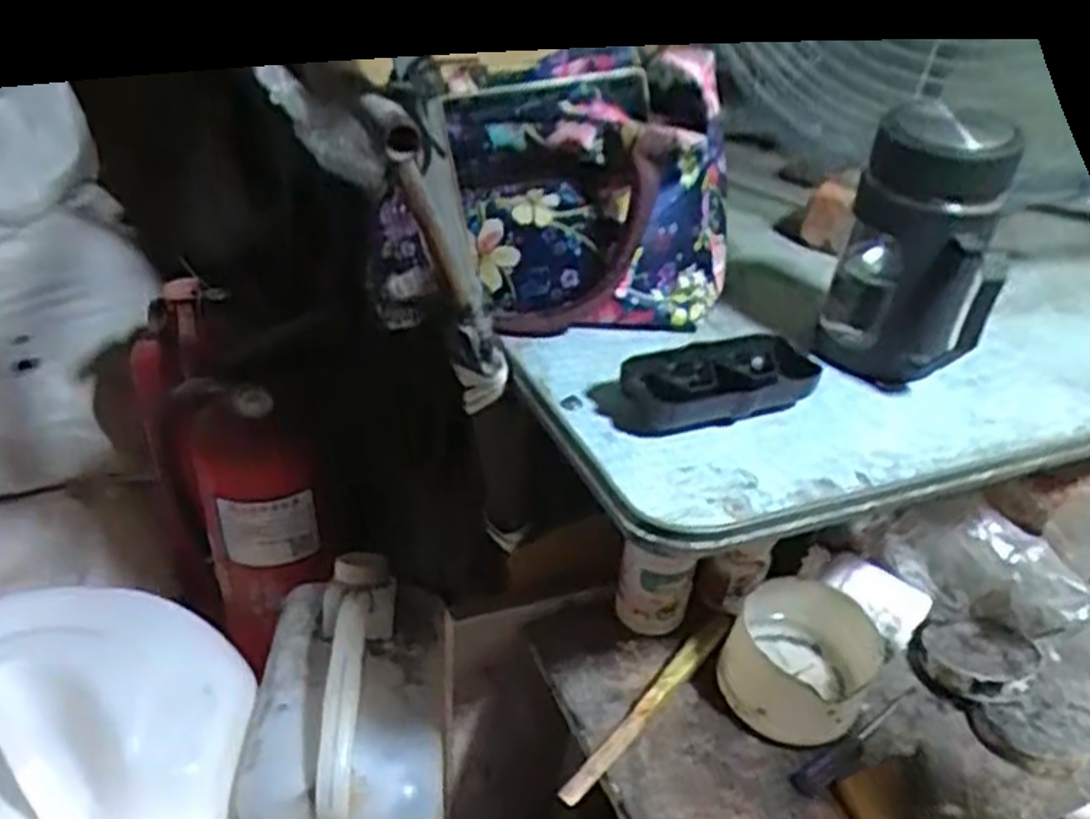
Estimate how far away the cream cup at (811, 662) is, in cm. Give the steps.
Edges: (836, 588), (763, 738)
Real size ≈ 10.7 cm
Apparent size = √((836 − 763)² + (738 − 588)²) = 167 px
Focal length ≈ 910 px
Distance = focal length × real size / apparent size = 910 × 10.7 / 167 = 58.3 cm
